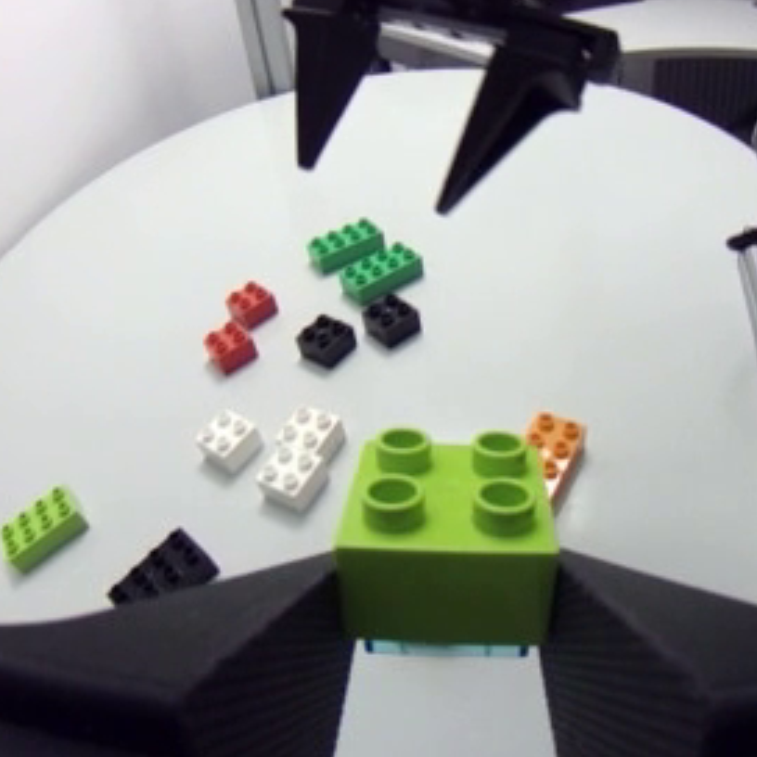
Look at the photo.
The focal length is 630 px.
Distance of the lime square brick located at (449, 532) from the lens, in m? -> about 0.089 metres
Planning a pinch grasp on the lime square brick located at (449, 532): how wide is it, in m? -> about 0.031 metres
